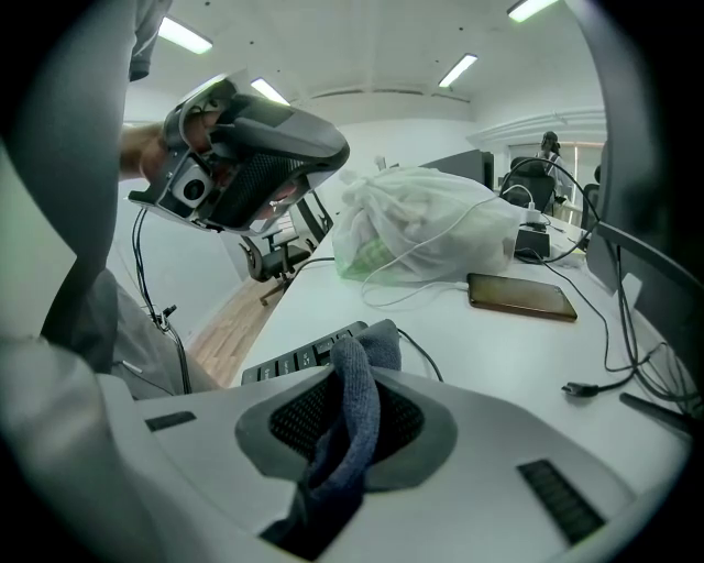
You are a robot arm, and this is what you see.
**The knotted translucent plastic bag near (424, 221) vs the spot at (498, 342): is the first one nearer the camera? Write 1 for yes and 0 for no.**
0

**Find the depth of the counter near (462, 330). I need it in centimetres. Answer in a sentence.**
The distance between the lens and the counter near (462, 330) is 15.5 centimetres.

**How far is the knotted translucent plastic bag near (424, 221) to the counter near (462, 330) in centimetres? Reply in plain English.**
Straight-line distance, the knotted translucent plastic bag near (424, 221) to the counter near (462, 330): 14.2 centimetres.

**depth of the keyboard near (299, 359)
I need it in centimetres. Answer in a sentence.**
The image puts the keyboard near (299, 359) at a depth of 14.1 centimetres.

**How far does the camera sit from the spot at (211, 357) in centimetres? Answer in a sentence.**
The spot at (211, 357) lies at roughly 113.1 centimetres from the camera.

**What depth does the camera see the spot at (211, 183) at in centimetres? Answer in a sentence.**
The spot at (211, 183) appears at a camera distance of 10.7 centimetres.

